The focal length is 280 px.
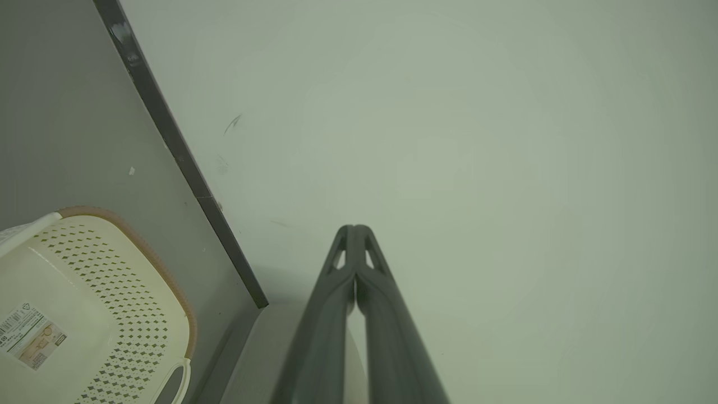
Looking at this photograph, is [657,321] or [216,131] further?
[657,321]

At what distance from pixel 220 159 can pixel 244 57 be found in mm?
248

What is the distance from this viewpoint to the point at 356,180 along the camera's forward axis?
64.2 cm

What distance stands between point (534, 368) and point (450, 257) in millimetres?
645

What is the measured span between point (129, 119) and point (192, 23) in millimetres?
239

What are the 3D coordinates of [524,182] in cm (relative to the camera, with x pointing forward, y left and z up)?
(57.4, -34.9, 7.0)

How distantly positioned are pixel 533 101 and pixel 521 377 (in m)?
1.023

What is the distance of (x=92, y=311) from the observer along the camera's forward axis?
0.446 metres

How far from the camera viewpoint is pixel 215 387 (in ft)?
2.159

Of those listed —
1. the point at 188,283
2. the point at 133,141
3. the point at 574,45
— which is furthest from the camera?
the point at 188,283

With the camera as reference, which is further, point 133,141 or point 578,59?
point 133,141

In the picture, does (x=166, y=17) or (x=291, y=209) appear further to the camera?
(x=291, y=209)

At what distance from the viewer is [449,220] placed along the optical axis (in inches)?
26.03

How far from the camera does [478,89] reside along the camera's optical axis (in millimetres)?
491

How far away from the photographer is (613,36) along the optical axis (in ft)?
1.341

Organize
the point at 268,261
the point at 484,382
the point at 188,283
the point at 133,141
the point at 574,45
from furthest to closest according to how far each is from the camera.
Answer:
the point at 484,382, the point at 268,261, the point at 188,283, the point at 133,141, the point at 574,45

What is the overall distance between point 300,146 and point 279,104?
0.318ft

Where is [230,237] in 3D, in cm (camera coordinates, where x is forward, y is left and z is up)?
(80.8, 38.3, -6.6)

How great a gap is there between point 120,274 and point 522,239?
81.4 cm

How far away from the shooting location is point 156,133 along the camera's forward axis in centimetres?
61.3

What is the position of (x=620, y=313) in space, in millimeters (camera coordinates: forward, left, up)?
(751, -754, -285)

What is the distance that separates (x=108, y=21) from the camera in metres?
0.493

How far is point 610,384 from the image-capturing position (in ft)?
3.147
